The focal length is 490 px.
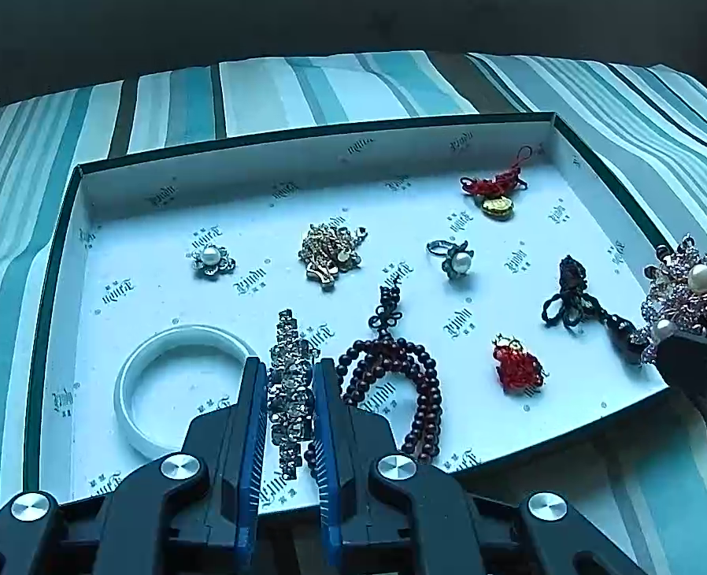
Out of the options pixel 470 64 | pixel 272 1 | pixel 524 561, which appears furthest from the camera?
pixel 272 1

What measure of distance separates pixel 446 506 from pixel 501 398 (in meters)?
0.156

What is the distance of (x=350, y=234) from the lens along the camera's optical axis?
0.885 feet

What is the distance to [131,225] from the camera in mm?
269

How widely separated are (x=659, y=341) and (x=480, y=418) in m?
0.097

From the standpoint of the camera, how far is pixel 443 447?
0.659 feet

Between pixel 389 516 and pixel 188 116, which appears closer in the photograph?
pixel 389 516

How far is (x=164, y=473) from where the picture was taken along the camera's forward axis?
0.075m

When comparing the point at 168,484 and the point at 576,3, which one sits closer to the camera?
the point at 168,484

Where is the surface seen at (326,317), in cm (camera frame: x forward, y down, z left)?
(23.9, 1.5, 1.3)

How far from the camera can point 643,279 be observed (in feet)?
0.866

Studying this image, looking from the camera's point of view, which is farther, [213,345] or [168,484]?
[213,345]

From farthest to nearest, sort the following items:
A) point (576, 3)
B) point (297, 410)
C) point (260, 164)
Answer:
point (576, 3)
point (260, 164)
point (297, 410)

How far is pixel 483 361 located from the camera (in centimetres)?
23.0

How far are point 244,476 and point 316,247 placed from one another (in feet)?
0.609

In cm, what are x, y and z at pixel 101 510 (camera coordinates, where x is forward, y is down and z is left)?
(6.8, 3.9, 4.1)

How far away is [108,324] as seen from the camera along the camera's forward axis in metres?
0.225

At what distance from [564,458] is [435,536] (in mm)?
166

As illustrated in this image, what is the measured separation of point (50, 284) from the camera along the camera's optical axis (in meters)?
0.200

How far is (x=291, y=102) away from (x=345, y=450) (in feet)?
1.105

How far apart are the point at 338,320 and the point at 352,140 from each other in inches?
4.83

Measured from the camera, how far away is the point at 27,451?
0.480 feet

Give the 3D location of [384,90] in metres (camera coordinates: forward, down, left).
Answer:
(0.389, -0.166, -0.030)
